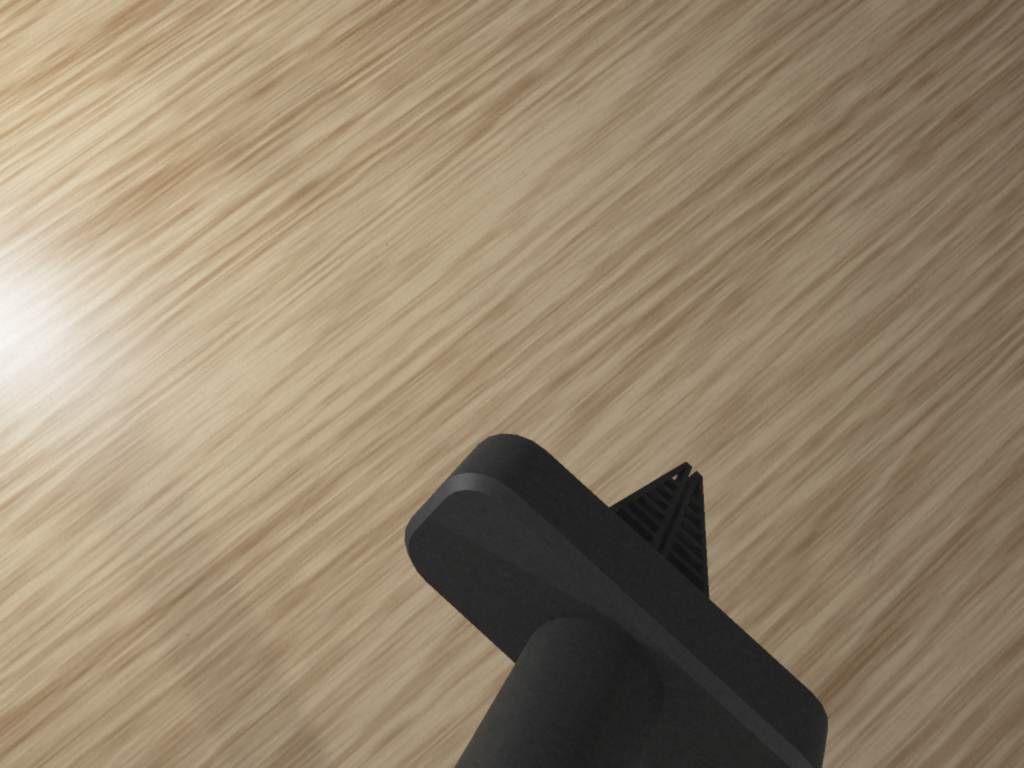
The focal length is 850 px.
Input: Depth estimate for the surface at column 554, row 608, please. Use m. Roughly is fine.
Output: 0.25
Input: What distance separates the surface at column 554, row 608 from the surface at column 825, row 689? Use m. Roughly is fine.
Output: 0.32
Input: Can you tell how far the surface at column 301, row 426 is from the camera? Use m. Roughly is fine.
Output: 0.53
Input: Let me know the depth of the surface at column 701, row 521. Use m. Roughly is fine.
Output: 0.31
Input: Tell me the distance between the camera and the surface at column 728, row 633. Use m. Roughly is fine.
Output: 0.25
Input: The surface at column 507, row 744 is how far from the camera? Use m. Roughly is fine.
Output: 0.20
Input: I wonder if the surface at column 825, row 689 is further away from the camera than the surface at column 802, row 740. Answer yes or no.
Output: Yes.
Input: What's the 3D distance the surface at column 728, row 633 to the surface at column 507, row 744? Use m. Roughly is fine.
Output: 0.08
